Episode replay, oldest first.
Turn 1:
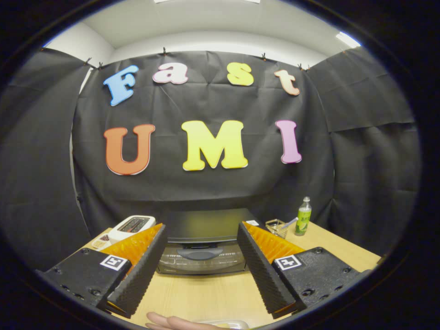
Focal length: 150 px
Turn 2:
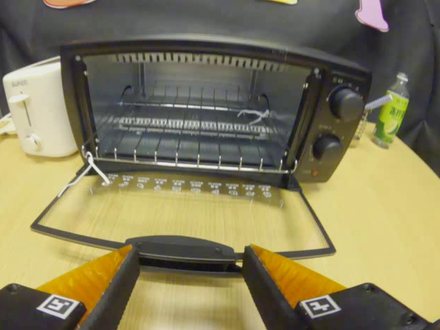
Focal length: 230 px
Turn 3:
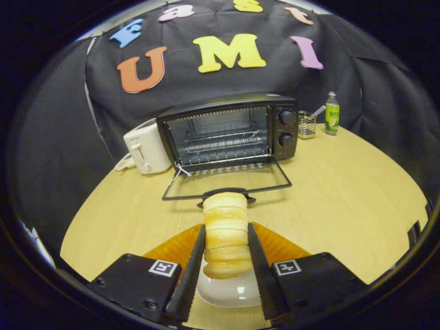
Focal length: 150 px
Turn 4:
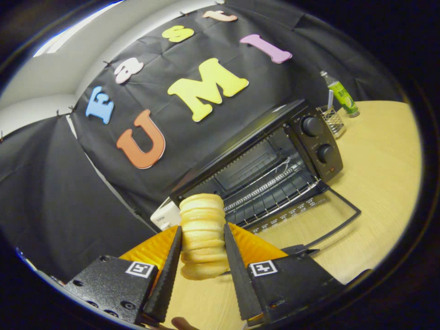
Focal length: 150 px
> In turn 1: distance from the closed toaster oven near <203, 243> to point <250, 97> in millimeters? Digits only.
978
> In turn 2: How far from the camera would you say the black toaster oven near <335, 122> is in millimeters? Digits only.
233
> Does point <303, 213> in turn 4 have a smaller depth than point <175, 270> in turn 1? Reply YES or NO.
YES.
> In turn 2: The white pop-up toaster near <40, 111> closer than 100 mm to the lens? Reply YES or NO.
NO.
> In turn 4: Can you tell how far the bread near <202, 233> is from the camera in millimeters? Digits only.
120
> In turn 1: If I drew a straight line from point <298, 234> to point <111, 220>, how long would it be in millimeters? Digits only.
999
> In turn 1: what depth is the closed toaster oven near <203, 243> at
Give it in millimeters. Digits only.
304
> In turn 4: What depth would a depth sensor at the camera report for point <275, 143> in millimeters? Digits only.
419
